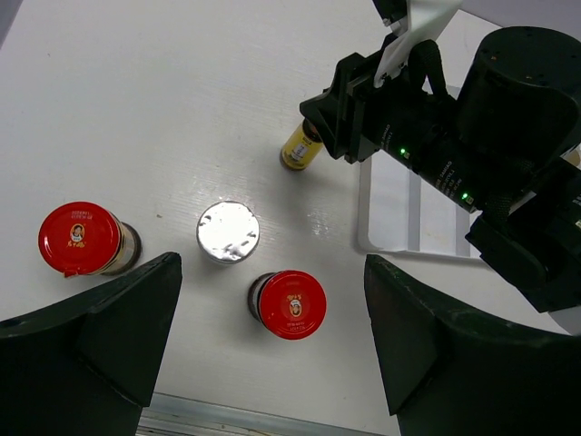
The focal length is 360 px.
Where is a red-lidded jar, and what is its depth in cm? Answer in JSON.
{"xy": [83, 241], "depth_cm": 31.3}
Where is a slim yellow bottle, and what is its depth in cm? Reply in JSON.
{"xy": [303, 145], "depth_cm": 42.5}
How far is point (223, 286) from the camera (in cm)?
46.2
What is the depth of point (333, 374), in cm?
47.3
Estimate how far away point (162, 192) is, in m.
0.465
